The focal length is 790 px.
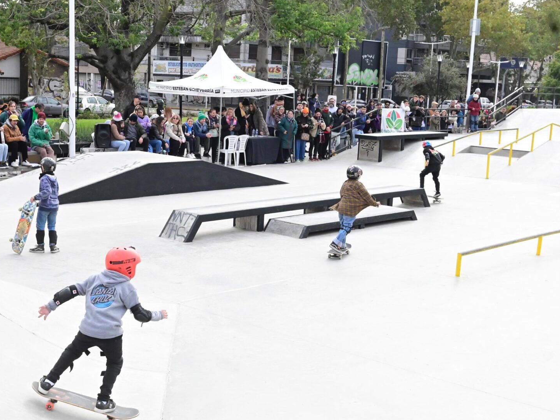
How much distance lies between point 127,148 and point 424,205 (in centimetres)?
735

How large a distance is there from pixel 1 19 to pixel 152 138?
8.16 m

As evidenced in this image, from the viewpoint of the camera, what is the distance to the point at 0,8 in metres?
25.4

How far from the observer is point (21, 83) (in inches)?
2468

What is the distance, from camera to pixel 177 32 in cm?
2873

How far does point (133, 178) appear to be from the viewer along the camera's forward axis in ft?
54.5

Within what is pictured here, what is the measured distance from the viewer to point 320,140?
25.6 metres

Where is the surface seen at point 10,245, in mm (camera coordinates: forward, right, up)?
(11216, -3920, -517)

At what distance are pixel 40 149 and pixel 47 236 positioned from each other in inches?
254

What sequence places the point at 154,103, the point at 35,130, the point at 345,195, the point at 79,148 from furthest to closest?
1. the point at 154,103
2. the point at 79,148
3. the point at 35,130
4. the point at 345,195

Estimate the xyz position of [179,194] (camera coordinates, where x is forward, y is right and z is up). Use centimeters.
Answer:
(1752, -224, 34)

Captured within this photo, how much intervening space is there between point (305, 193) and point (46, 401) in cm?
1255

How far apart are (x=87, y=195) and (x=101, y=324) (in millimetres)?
10538

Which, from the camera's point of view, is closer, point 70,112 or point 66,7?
point 70,112

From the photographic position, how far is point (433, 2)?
72035 millimetres

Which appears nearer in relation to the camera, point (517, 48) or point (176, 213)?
point (176, 213)

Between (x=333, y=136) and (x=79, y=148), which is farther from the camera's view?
(x=333, y=136)

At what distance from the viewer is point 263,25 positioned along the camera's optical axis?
2995cm

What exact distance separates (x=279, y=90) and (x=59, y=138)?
22.7 ft

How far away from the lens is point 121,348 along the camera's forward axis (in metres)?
5.78

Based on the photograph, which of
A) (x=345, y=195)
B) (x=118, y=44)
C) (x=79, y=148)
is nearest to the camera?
(x=345, y=195)

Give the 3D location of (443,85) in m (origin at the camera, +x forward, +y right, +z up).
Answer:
(64.96, 13.00, 9.90)

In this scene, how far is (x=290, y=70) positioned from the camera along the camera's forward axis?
5607cm
